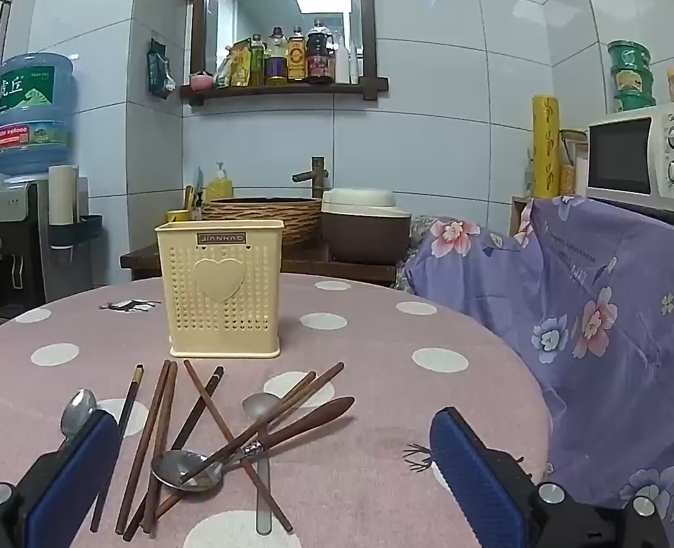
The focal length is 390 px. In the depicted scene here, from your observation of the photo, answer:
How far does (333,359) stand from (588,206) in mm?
827

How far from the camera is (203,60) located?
51.09 inches

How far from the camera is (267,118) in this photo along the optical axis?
1360mm

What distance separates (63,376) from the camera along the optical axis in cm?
34.5

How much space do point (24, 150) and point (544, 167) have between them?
63.50 inches

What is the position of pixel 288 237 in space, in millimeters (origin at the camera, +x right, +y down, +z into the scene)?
(-134, -101, 1071)

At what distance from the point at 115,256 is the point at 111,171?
0.277 metres

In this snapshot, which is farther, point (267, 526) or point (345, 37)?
point (345, 37)

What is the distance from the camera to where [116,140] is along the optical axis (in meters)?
1.002

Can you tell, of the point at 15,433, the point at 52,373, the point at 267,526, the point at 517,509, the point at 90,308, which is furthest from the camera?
the point at 90,308

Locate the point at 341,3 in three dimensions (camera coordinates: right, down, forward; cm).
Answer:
(6.4, -105.3, 124.5)

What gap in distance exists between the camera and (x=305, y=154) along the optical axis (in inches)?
54.56

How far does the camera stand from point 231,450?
0.261m

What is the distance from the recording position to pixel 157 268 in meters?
1.028

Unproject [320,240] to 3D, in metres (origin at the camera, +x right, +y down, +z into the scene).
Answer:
(-0.050, -0.103, 1.206)

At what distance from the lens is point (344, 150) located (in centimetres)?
137.8

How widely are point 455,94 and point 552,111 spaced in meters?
0.377

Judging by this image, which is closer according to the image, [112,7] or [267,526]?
[267,526]

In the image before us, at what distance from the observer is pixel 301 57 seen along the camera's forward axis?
4.006 feet

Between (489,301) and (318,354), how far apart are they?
591 mm

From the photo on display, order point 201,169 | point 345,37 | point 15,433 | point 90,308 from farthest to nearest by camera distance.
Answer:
point 201,169
point 345,37
point 90,308
point 15,433

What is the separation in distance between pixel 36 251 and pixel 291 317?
79.4 centimetres

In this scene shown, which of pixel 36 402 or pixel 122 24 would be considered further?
pixel 122 24
